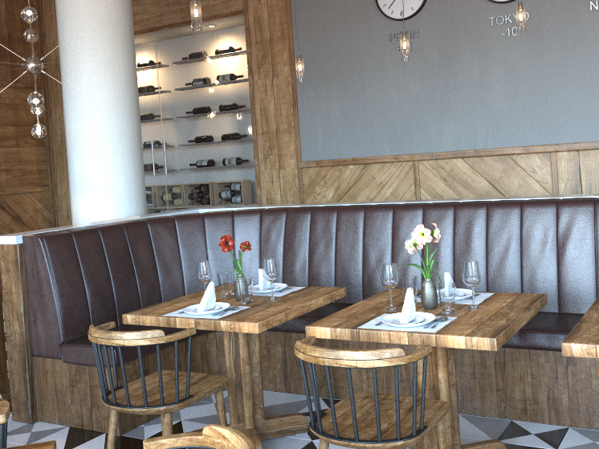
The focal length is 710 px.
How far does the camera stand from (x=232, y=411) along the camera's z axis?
3881mm

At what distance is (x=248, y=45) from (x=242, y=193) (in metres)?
1.66

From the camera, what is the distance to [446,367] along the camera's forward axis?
3.21 metres

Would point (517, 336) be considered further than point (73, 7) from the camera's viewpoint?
No

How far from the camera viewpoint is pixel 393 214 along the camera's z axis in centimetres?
471

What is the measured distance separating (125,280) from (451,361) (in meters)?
2.40

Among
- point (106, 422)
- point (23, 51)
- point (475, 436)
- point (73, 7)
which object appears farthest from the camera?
point (23, 51)

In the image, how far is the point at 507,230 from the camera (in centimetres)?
427

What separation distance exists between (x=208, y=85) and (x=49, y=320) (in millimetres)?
4413

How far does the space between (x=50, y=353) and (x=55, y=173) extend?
5729mm

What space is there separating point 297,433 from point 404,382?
0.70 m

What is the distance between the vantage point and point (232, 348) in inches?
152

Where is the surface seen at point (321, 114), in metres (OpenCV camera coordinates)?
(0.23, -1.16, 7.42)

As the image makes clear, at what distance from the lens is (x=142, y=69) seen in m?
8.72

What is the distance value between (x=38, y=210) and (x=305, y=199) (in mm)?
3966

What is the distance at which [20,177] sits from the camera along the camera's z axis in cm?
930

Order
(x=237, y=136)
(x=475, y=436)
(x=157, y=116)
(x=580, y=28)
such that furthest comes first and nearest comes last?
(x=157, y=116) → (x=237, y=136) → (x=580, y=28) → (x=475, y=436)

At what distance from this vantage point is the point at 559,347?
3686 millimetres

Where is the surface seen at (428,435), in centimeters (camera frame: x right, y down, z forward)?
(59, 96, 329)

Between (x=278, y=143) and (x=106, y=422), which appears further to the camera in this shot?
(x=278, y=143)

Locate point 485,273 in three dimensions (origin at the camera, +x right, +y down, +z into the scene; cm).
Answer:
(114, 30, 433)

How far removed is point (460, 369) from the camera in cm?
402

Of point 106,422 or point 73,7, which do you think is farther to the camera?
point 73,7
